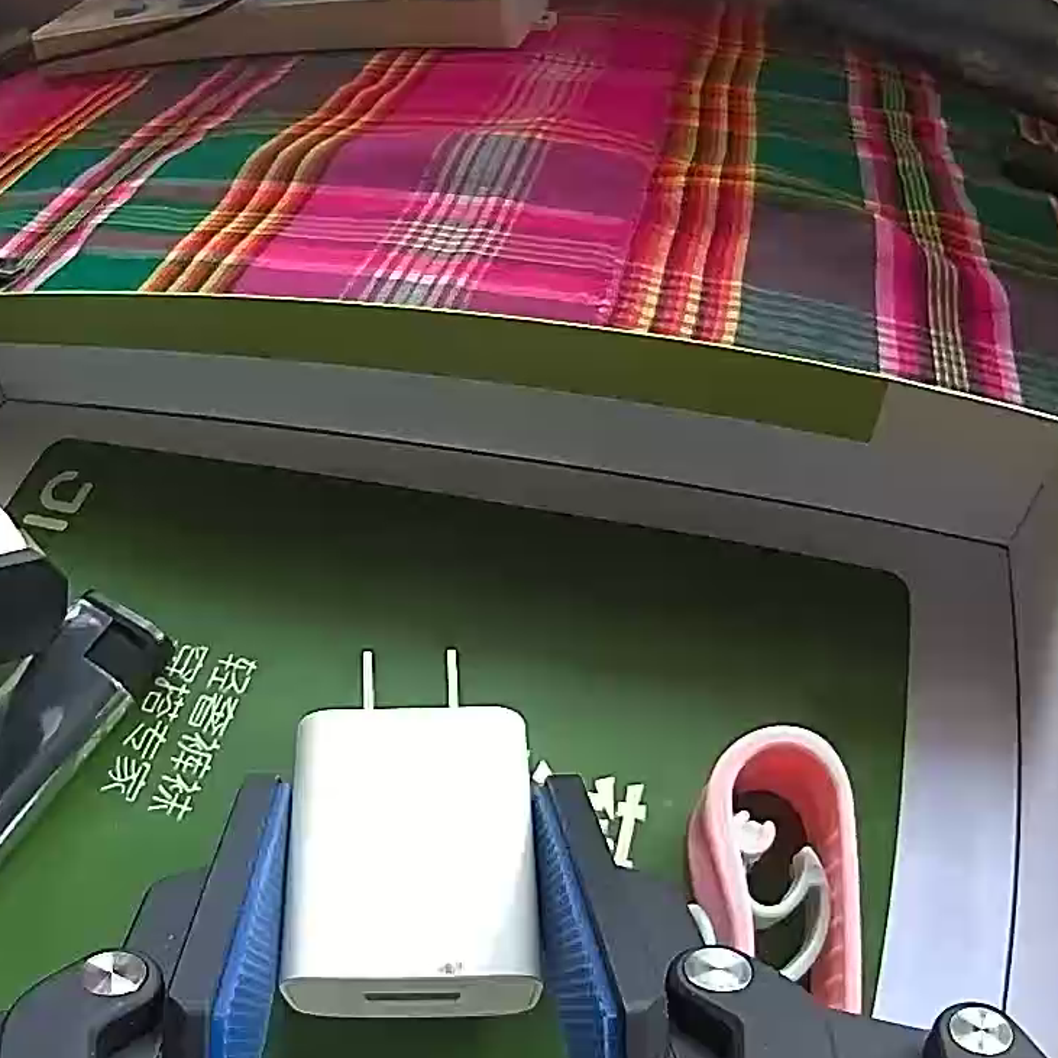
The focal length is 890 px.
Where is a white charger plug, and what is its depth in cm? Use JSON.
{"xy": [410, 861], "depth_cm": 10.9}
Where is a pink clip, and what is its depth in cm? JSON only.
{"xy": [786, 840], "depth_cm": 11.2}
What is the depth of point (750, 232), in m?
0.220
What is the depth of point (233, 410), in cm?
18.5
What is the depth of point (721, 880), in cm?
10.5
